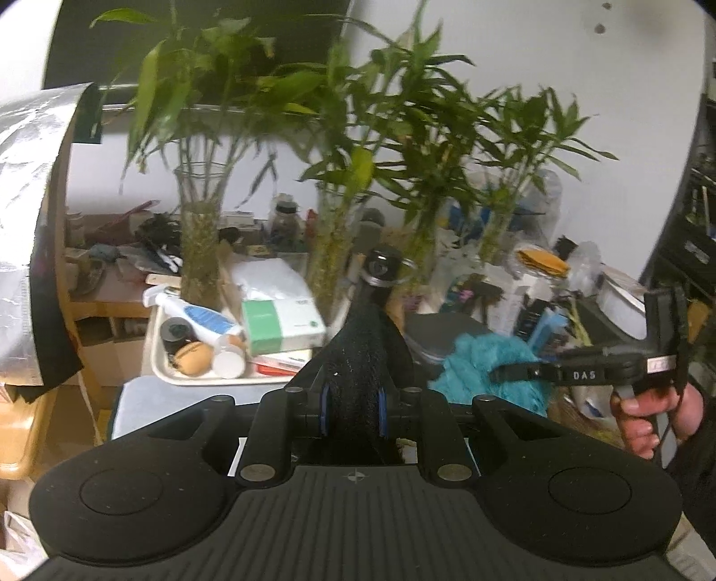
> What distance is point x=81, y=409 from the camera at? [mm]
I'd estimate 742 mm.
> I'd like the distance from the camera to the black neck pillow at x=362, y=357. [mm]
I'd say 133 mm.
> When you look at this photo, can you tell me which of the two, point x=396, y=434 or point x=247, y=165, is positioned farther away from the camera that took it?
It would be point x=247, y=165.
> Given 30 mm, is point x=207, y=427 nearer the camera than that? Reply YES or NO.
NO
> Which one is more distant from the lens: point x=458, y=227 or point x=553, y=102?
I'd go with point x=458, y=227.
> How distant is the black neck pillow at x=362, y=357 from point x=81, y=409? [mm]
About 1115 mm apart.
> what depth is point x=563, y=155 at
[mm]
1222 mm or so.
